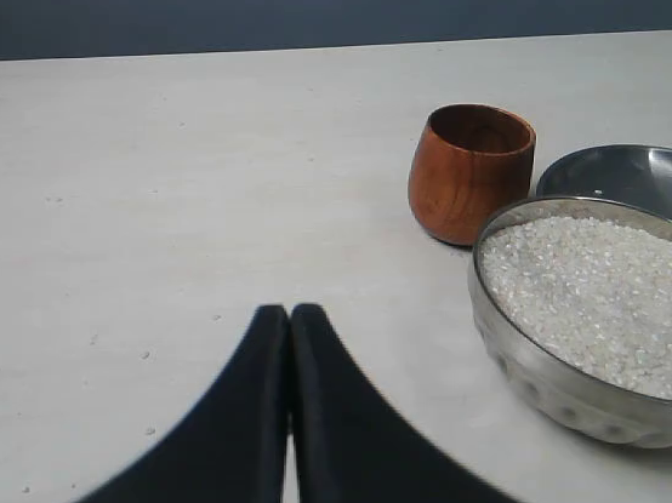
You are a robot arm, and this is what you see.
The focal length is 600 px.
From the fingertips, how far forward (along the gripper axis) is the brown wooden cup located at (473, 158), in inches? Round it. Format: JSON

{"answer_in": 9}

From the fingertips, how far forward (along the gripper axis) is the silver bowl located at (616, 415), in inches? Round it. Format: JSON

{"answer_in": 4}

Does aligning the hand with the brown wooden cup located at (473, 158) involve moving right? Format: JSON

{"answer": true}

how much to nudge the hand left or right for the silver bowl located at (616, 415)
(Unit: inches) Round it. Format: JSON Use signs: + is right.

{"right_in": 5}

